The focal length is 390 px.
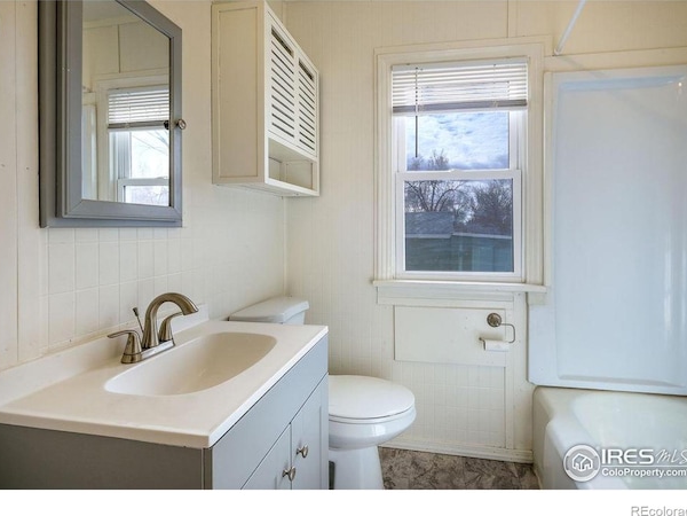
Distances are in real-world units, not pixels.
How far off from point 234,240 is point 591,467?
5.13 feet

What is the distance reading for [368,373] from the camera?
6.89ft

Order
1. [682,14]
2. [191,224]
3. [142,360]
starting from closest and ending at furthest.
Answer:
[142,360]
[191,224]
[682,14]

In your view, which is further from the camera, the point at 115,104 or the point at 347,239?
the point at 347,239

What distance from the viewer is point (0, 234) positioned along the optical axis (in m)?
0.74

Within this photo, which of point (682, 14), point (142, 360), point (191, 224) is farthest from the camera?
point (682, 14)

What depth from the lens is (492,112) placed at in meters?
2.00

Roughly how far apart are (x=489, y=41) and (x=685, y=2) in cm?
85

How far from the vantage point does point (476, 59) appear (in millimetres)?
1953

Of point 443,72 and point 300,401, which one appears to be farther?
point 443,72

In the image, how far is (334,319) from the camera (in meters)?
2.13

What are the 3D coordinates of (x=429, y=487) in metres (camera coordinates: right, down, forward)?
(0.39, 1.04, 1.76)

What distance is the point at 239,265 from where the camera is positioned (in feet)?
5.52

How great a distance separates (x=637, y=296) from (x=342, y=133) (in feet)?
5.39

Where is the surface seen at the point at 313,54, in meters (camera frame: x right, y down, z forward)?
(-0.17, -1.11, 2.11)

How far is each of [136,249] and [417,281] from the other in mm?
1336

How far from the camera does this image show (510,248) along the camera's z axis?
2004 millimetres

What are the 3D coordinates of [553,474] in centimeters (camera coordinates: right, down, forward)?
(83, 85, 154)

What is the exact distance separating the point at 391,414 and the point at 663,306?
55.1 inches

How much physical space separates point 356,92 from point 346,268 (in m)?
0.94

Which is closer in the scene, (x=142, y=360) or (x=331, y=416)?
(x=142, y=360)

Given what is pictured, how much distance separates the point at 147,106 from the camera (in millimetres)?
1113

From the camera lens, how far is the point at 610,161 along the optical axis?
1848 mm
